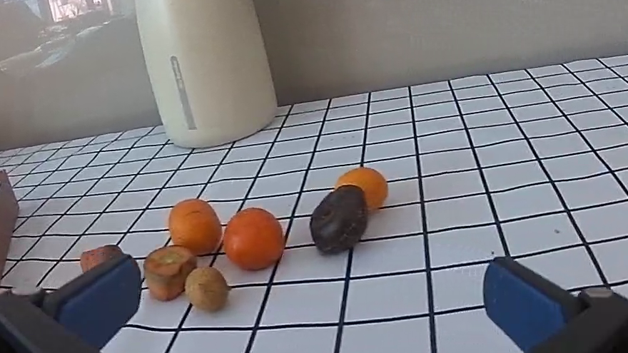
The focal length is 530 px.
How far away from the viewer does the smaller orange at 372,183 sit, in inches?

13.9 in

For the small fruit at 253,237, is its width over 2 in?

no

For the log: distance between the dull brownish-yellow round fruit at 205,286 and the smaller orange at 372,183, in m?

0.131 m

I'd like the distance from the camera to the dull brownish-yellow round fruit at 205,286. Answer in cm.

28.3 cm

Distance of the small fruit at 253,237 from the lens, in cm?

31.8 cm

